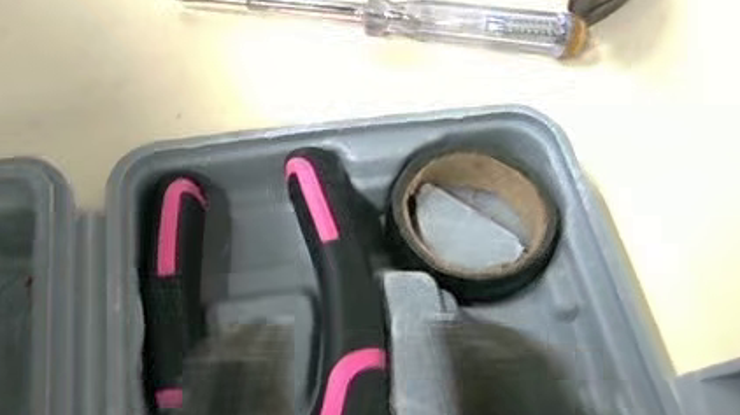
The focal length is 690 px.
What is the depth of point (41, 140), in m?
0.202
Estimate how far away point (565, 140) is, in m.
0.177
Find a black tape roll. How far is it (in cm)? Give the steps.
Pixel: (448, 168)
Edge pixels: (397, 180), (546, 265)
Size in pixels = √((546 − 397)² + (265 − 180)²) = 172 px
True size ≈ 4.2 cm
Depth = focal length × true size ÷ size in pixels = 690 × 4.2 ÷ 172 = 16.8 cm
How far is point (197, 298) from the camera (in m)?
0.162
